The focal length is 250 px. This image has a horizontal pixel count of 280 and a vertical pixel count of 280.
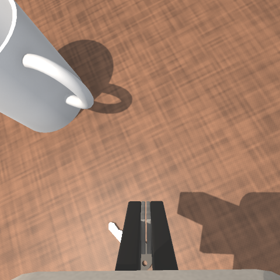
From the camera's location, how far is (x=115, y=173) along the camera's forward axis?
224 millimetres

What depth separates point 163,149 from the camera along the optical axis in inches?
8.69

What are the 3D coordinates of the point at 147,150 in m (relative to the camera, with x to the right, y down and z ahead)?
(0.007, 0.010, 0.224)

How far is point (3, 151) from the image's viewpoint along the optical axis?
258 mm

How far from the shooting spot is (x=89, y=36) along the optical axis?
279 mm

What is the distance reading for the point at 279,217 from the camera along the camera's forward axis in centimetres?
18.5

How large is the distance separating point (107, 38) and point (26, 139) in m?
0.14

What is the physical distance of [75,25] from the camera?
28.8cm

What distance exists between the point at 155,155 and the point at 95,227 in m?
0.08

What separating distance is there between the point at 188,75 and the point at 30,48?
13.6cm

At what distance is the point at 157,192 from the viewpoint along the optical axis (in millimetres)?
211

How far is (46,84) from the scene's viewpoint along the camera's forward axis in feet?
0.66

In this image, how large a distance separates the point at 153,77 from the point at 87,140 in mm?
88

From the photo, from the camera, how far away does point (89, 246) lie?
0.21 meters

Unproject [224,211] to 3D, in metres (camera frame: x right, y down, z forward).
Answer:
(0.065, 0.056, 0.195)

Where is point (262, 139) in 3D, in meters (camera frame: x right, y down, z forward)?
(0.100, 0.000, 0.204)

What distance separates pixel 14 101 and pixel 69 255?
5.18 inches

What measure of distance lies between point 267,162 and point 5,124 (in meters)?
0.26
